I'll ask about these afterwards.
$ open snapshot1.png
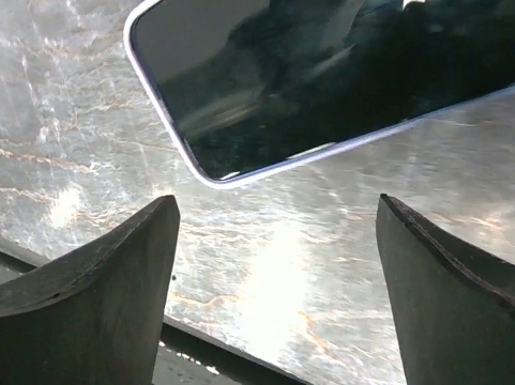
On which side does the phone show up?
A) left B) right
B)
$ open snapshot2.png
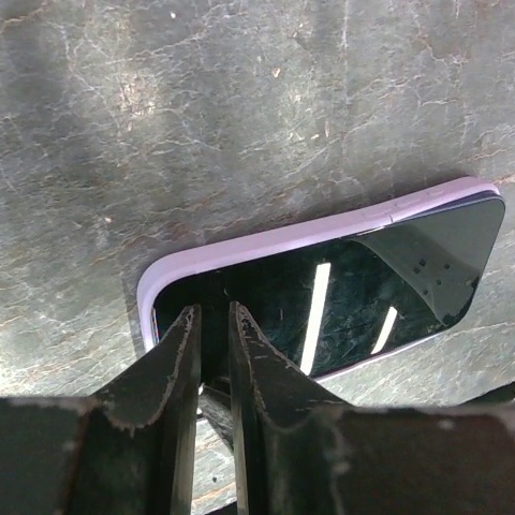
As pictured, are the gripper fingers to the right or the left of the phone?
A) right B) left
B)
